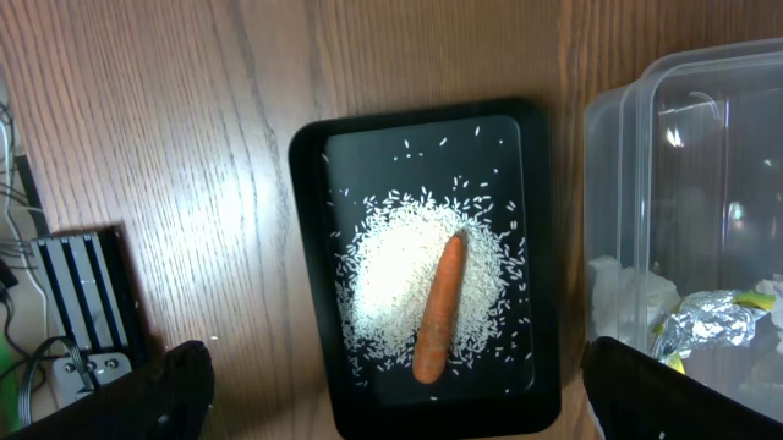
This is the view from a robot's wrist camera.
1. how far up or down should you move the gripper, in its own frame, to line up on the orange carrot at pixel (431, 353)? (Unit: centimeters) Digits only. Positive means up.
-17.6
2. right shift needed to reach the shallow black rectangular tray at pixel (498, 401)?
yes
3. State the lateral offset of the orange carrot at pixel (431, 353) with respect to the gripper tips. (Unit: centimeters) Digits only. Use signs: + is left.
-3.1
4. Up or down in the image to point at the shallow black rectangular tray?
down
